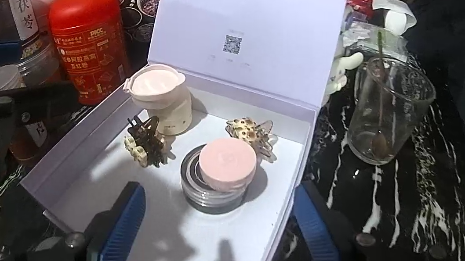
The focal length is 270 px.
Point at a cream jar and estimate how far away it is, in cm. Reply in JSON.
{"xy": [163, 96], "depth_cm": 27.2}
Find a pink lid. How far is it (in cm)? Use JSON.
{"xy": [227, 164], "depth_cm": 22.8}
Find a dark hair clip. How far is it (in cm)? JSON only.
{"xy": [145, 142], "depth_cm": 27.7}
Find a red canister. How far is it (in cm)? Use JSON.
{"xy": [90, 43], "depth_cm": 30.2}
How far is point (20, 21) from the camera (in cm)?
23.9
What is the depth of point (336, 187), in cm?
27.2
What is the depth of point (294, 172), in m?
0.284
